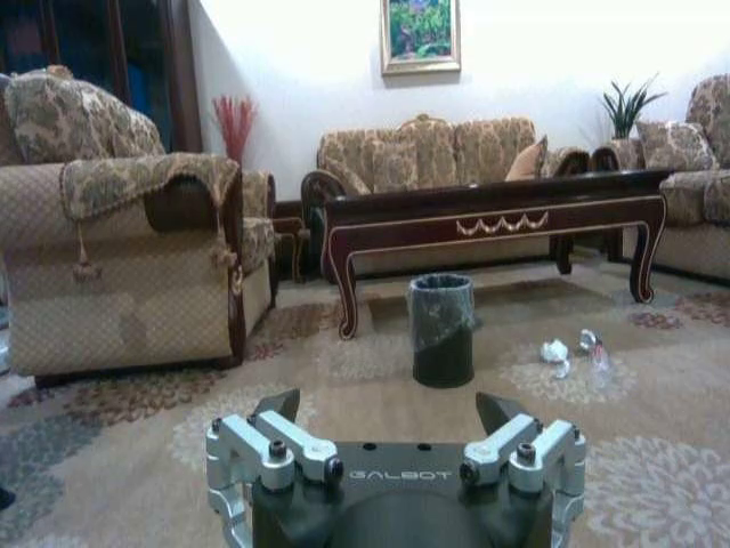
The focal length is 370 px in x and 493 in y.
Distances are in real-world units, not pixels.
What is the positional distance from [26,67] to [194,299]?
2877mm

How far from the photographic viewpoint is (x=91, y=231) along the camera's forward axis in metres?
1.35

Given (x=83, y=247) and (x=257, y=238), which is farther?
(x=257, y=238)

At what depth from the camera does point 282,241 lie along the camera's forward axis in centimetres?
289.3

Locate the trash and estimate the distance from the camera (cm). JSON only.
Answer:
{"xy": [552, 351], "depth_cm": 133.2}

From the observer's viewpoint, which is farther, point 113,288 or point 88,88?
point 88,88

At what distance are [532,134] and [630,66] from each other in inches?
50.75

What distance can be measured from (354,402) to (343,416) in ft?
0.26

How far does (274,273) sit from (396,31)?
2.27 metres

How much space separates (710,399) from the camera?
1.05 metres

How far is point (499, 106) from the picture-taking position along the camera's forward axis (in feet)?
12.01

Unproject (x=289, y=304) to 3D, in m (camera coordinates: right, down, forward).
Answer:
(-0.527, 0.142, 2.419)

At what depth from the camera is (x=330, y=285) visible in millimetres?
2793

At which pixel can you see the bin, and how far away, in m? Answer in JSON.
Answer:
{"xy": [441, 328], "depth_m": 1.224}

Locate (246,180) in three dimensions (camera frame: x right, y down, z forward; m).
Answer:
(-0.732, -0.424, 2.195)

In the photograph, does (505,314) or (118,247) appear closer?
(118,247)

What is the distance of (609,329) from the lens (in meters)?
1.57

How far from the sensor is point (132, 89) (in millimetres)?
3152

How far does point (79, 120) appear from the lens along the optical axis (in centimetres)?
153.1
